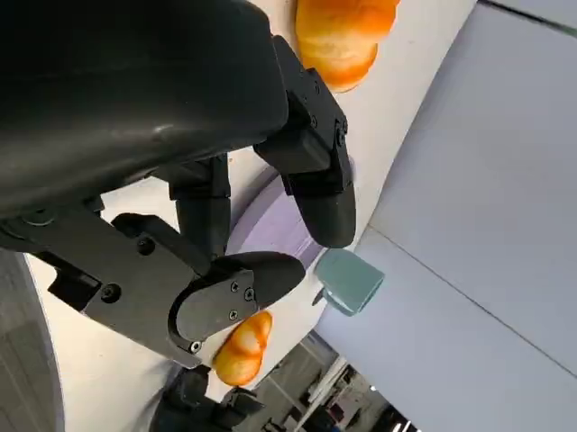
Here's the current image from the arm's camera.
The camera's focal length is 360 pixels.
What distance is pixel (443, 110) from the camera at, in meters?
0.539 meters

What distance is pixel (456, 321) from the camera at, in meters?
0.621 meters

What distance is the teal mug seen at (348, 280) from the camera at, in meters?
0.558 meters

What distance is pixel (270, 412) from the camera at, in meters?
3.953 meters

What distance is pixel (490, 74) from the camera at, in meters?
0.482 meters

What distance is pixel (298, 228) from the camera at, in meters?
0.420 meters

